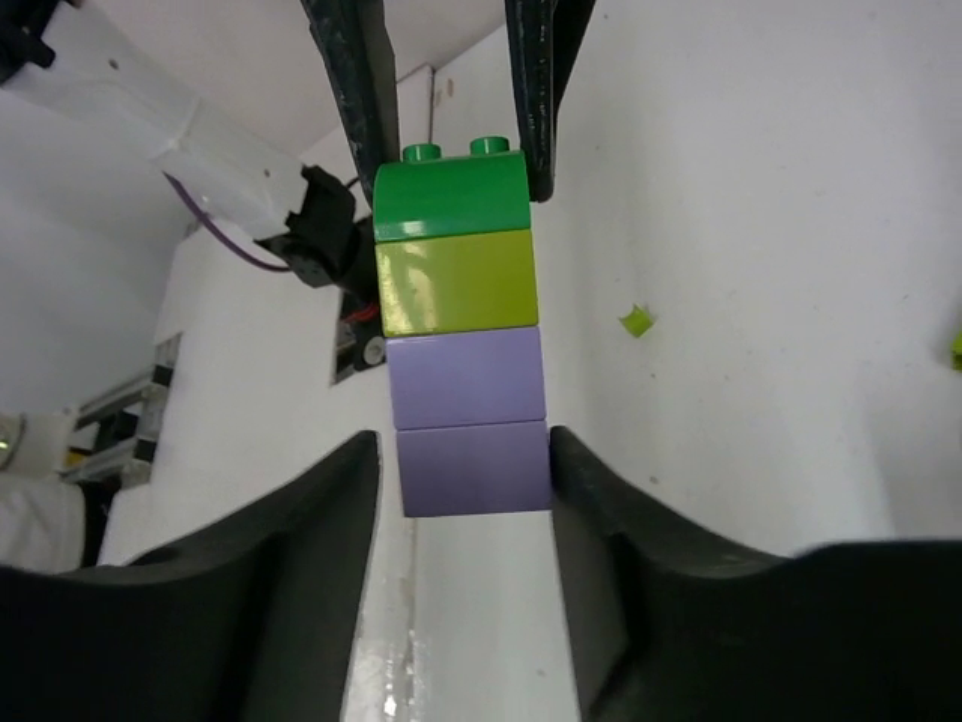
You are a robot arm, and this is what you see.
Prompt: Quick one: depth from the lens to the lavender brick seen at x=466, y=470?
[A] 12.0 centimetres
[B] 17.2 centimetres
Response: A

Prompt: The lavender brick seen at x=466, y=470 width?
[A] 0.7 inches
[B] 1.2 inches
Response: A

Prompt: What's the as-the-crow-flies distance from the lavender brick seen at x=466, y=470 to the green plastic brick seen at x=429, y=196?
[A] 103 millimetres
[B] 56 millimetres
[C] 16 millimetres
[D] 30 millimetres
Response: B

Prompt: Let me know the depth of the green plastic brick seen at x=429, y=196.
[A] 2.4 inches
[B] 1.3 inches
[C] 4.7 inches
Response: C

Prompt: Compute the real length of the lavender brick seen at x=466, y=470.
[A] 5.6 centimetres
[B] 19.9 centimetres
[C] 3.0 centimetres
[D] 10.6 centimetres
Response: C

